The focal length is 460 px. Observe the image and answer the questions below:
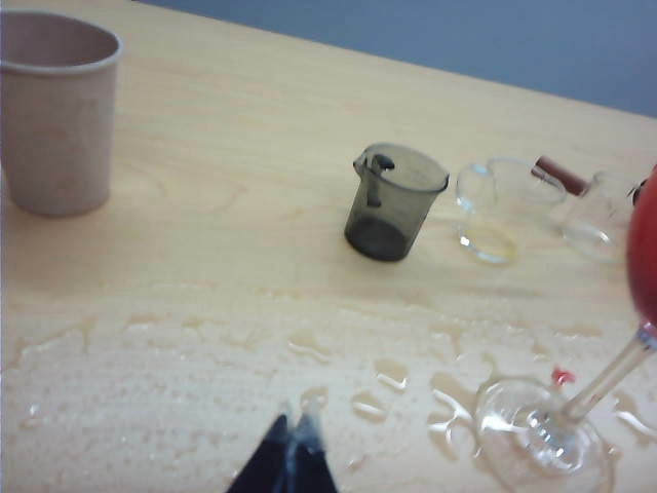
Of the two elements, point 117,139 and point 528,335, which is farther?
point 117,139

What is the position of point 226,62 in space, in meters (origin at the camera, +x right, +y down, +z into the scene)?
(-0.122, -0.204, 0.515)

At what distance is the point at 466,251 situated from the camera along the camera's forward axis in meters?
0.359

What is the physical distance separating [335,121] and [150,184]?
8.51 inches

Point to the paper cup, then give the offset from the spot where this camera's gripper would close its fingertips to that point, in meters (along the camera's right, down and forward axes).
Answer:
(54,112), offset (-0.128, -0.104, 0.132)

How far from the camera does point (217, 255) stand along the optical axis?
285 millimetres

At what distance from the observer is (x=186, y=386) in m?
0.217

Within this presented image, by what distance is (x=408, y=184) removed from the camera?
331mm

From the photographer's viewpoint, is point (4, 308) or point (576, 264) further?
point (576, 264)

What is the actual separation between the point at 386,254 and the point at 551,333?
12.1cm

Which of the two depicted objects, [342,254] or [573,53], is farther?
[573,53]

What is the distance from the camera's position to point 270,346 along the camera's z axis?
0.805 ft

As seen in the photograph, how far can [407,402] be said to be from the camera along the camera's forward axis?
242 millimetres

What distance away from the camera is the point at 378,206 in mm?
296

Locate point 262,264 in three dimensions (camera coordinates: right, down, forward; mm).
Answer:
(-47, 10, 290)

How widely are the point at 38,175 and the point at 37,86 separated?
0.054m

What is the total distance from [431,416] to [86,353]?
0.169 meters

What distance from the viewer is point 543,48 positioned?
708 mm
